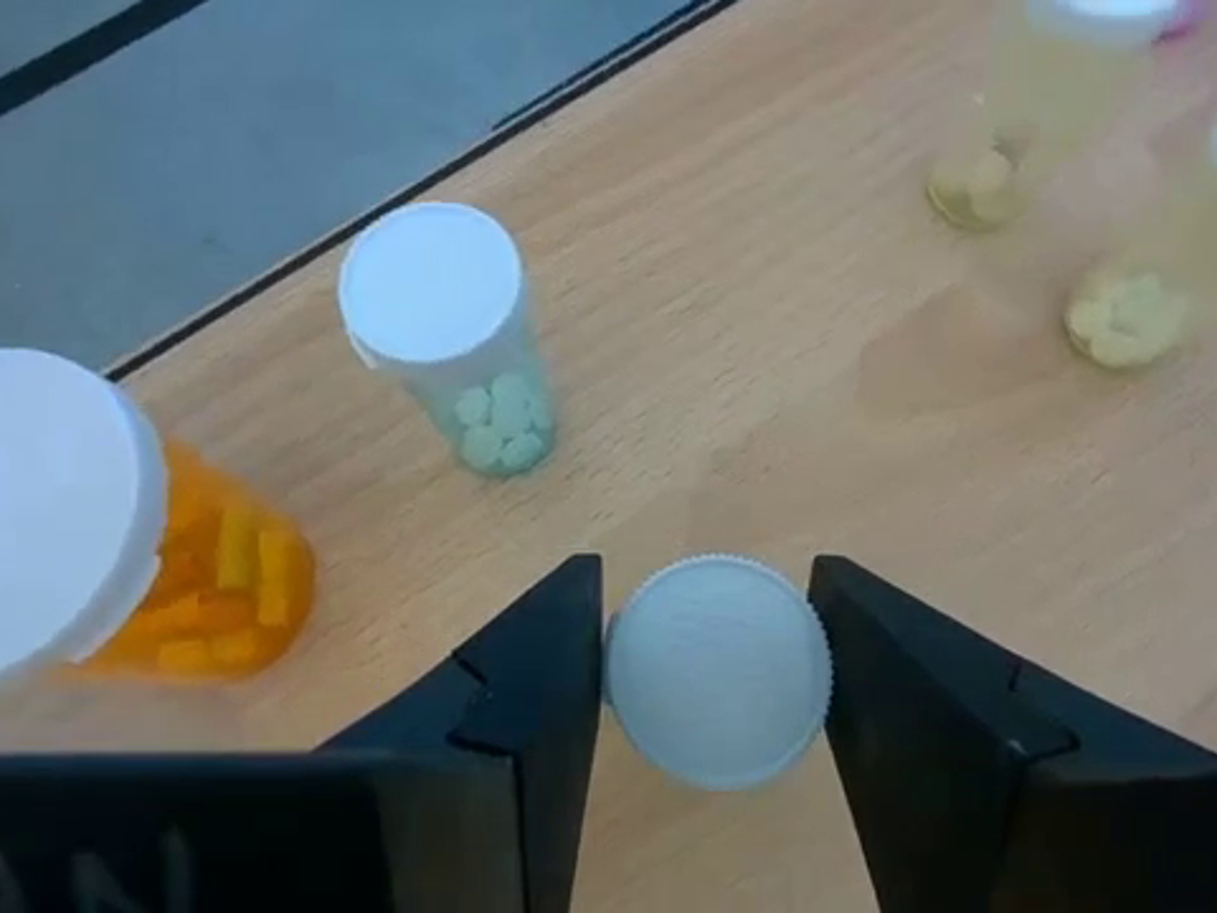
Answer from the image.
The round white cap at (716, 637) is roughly three centimetres across.
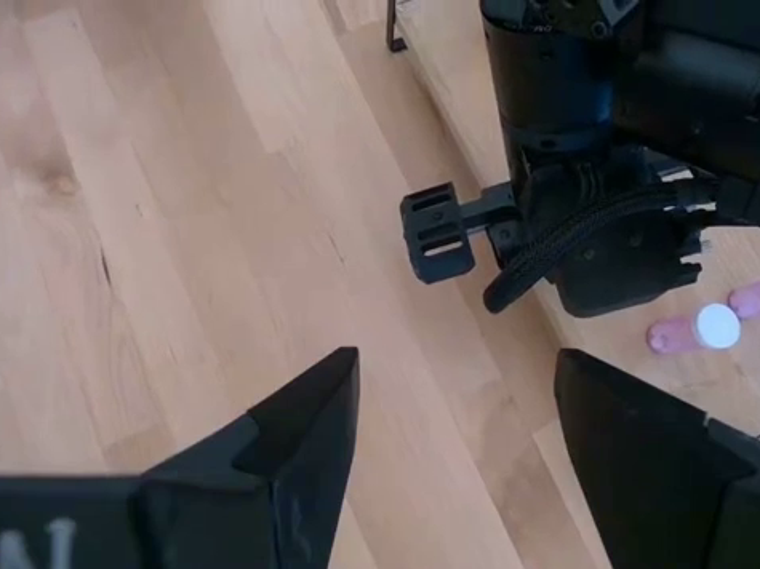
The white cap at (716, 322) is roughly three centimetres across.
